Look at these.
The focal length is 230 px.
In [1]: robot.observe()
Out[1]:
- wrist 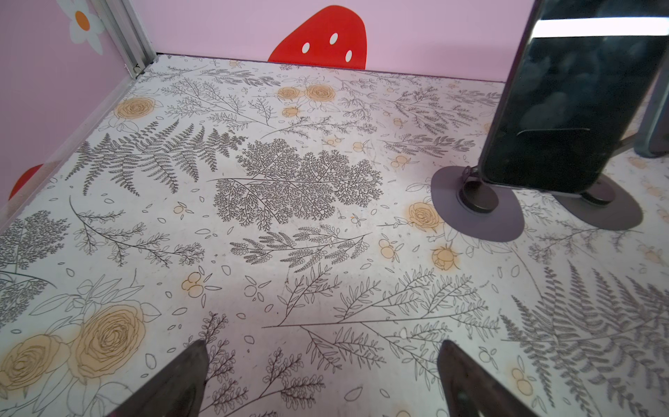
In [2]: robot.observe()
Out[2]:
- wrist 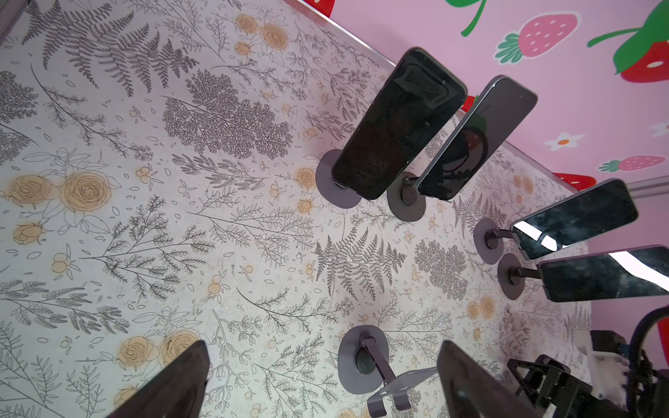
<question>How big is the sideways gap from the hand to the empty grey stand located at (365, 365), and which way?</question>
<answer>5.9 cm to the right, approximately.</answer>
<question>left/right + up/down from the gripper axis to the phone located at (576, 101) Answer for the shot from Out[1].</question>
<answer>About 15.0 cm to the right and 8.4 cm up.</answer>
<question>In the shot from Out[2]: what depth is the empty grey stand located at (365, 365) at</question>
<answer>It's roughly 32.6 cm from the lens.</answer>
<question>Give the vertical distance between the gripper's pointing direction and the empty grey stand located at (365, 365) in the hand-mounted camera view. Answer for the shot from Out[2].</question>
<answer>Just 22.8 cm down.</answer>
